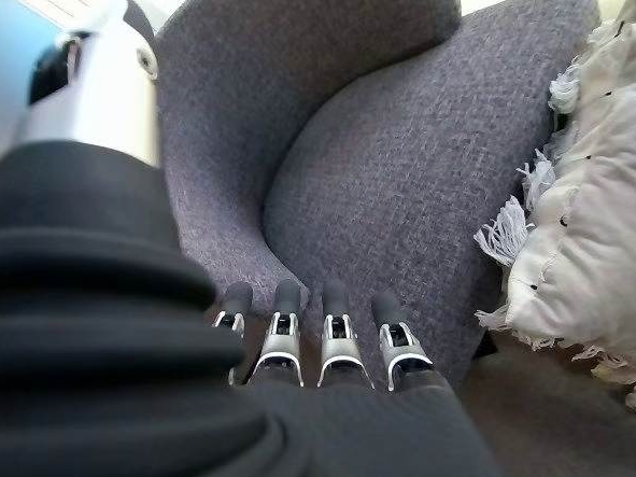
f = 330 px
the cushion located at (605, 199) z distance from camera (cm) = 36.1
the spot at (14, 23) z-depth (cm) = 69.0
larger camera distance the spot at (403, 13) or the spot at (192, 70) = spot at (192, 70)
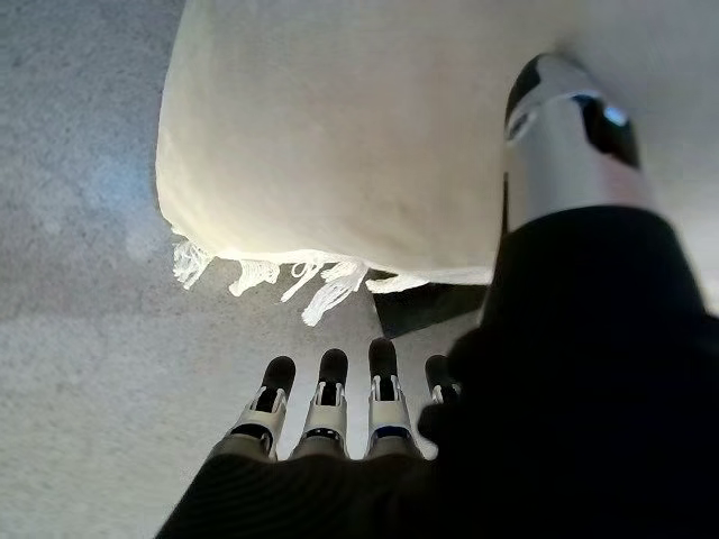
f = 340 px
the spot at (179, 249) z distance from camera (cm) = 30.7
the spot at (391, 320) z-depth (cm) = 46.4
